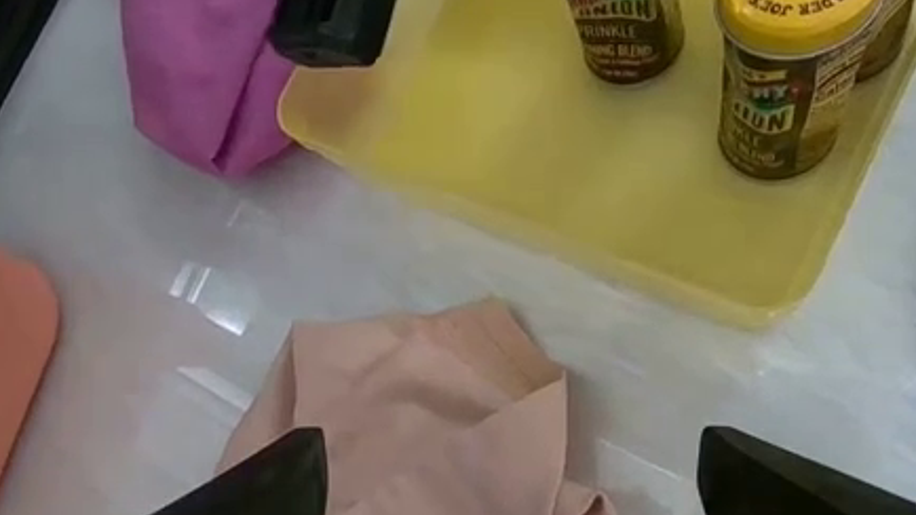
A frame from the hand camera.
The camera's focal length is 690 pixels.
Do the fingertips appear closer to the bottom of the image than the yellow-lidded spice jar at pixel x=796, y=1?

Yes

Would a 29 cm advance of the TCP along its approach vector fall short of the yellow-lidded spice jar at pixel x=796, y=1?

No

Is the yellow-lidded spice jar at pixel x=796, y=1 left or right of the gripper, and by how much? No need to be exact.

Right by 9 cm

